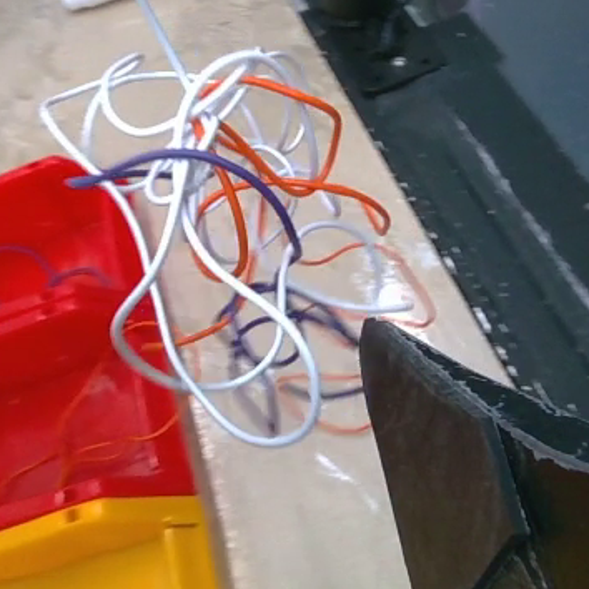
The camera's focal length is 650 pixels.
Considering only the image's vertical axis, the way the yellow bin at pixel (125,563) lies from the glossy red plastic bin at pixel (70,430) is down.
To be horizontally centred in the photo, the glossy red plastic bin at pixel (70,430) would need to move right.
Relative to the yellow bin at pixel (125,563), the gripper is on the right.
